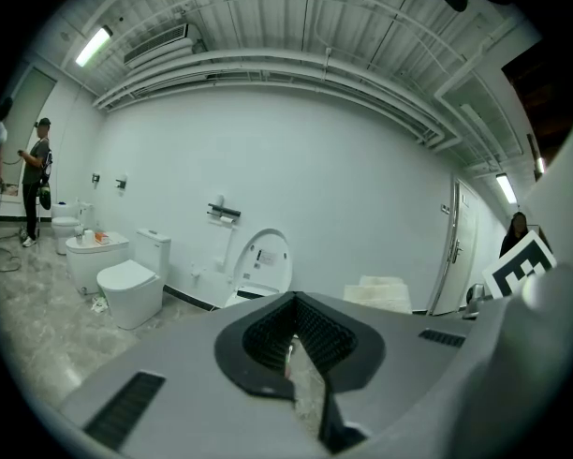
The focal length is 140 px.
The spot at pixel (332, 170) from the lid at (264, 261), distance in metres?
1.03 meters

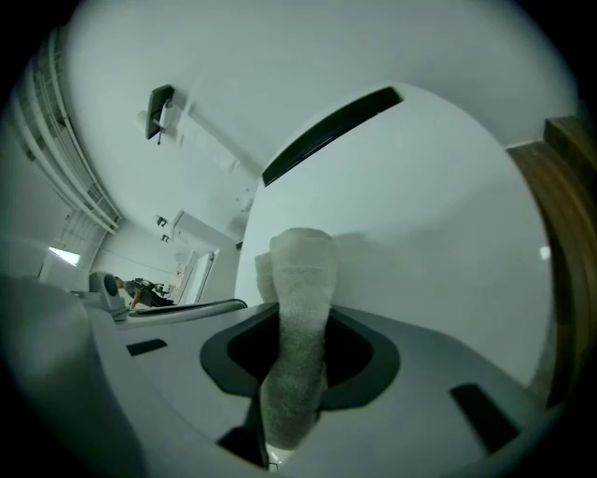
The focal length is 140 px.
The lid at (420, 187) from the cloth at (300, 307), distance in metres?
0.13 meters

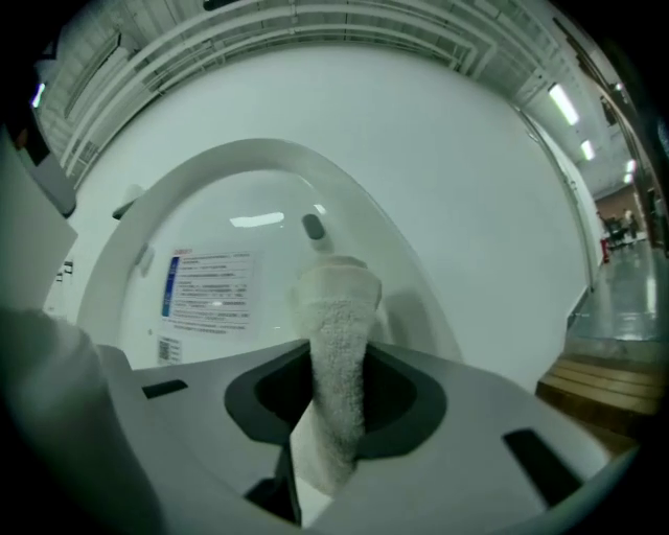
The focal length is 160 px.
The cloth at (337, 344) from the lid at (251, 209), distance in metres?
0.18 meters

